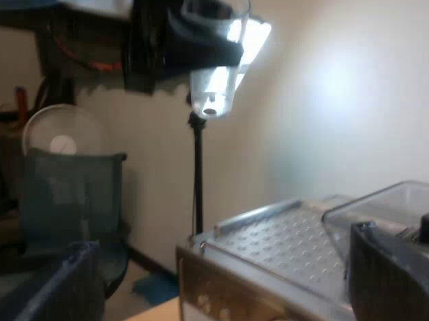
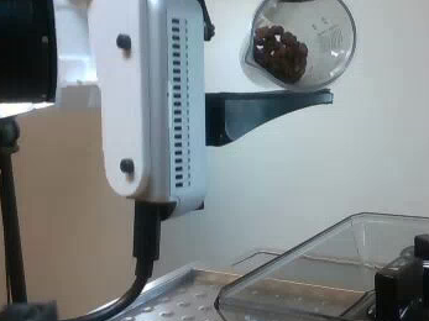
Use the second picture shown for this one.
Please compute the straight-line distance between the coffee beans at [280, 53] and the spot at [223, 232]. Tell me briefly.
Roughly 3.6 feet.
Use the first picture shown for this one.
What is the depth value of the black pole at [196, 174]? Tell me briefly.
4.7 feet from the camera.
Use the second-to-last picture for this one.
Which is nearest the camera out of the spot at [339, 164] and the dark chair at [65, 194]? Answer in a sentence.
The spot at [339, 164] is closer.
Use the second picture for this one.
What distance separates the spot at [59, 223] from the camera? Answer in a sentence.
It's roughly 5.5 feet from the lens.
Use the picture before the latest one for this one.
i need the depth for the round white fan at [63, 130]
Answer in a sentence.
The camera is 7.4 feet from the round white fan at [63, 130].
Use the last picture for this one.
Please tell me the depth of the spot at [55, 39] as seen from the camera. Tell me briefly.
Depth: 1.1 feet.
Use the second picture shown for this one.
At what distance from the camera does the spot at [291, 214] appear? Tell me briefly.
4.5 feet from the camera.
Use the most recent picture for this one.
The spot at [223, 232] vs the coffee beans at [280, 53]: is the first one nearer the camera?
no
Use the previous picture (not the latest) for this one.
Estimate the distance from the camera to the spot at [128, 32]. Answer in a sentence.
It's about 1.0 feet away.
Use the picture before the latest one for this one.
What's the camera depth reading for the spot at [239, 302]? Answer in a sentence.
The camera is 1.2 feet from the spot at [239, 302].
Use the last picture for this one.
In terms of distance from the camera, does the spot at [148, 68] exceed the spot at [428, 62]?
no
